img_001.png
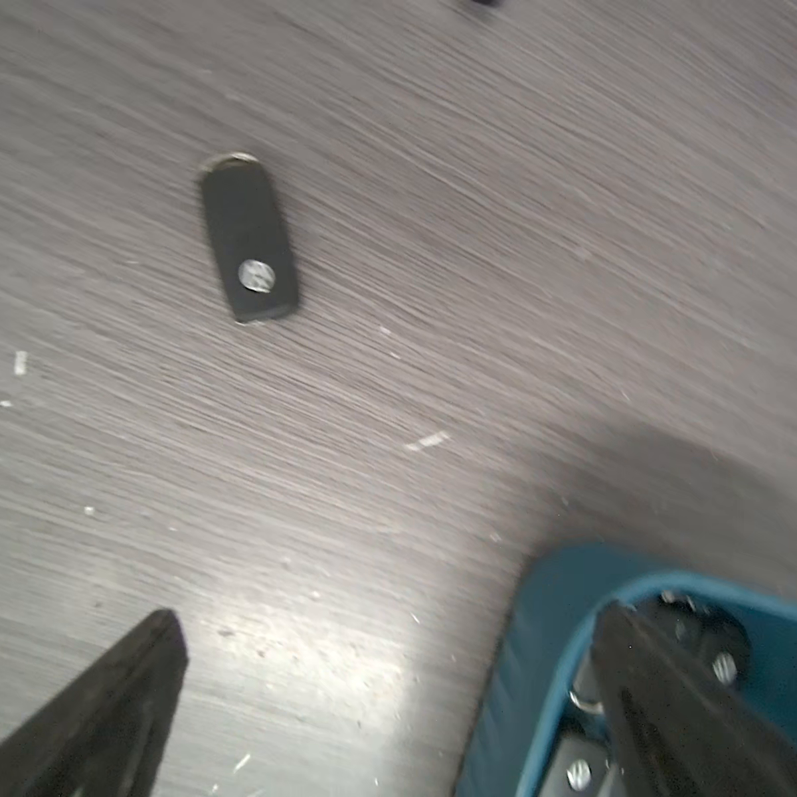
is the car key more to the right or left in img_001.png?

left

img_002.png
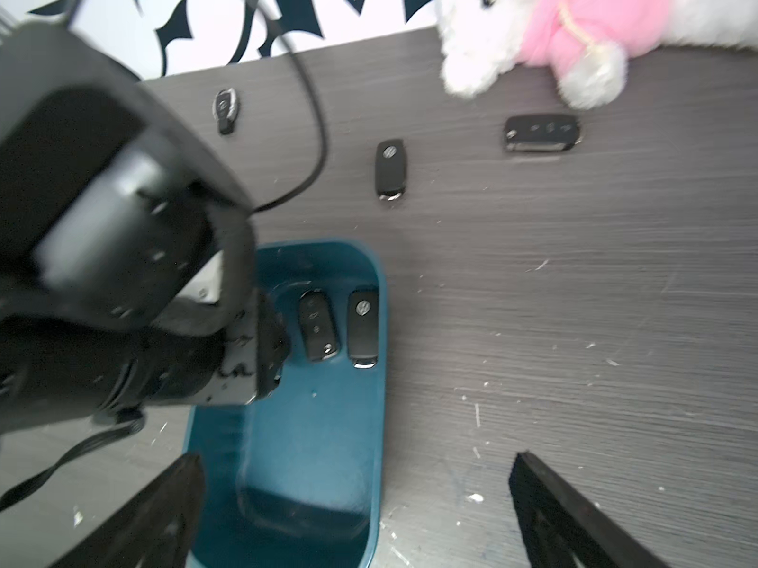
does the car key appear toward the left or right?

right

